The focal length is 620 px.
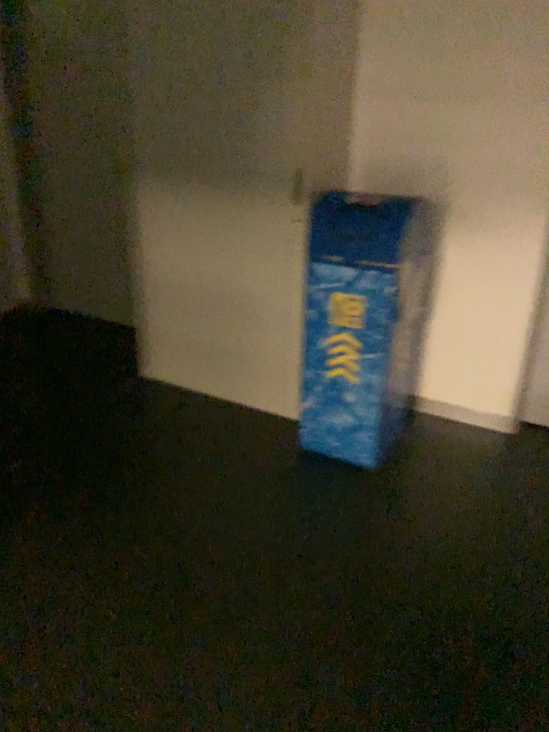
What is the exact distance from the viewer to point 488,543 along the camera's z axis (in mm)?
2154

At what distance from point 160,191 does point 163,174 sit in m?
0.08

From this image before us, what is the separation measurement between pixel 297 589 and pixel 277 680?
339 mm

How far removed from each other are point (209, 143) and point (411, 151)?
2.91 feet

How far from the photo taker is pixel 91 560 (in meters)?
2.02

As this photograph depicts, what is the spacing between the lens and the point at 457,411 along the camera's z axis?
118 inches

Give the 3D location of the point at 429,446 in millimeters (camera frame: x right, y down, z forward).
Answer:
(697, 395, 2764)

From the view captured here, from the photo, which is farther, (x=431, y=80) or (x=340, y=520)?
(x=431, y=80)

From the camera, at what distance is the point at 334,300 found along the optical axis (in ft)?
7.83

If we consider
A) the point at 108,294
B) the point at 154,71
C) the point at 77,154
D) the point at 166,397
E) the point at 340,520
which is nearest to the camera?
the point at 340,520

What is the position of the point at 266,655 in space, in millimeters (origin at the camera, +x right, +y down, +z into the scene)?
(-20, 815, 1692)

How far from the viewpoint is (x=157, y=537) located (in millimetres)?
2131

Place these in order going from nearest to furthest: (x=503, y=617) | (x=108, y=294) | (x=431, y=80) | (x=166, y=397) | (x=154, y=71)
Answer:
(x=503, y=617) < (x=431, y=80) < (x=154, y=71) < (x=166, y=397) < (x=108, y=294)

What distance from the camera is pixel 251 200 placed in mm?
2689

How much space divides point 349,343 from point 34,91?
276cm

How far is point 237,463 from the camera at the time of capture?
2594 millimetres

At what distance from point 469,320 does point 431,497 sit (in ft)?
2.87

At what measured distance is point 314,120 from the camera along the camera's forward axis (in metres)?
2.50

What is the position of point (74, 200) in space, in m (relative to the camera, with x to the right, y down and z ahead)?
(-1.28, -1.02, 3.97)

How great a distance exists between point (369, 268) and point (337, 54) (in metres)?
0.87

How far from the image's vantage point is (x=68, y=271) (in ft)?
13.8

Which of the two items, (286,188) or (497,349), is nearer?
(286,188)

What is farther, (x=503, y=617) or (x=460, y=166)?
(x=460, y=166)
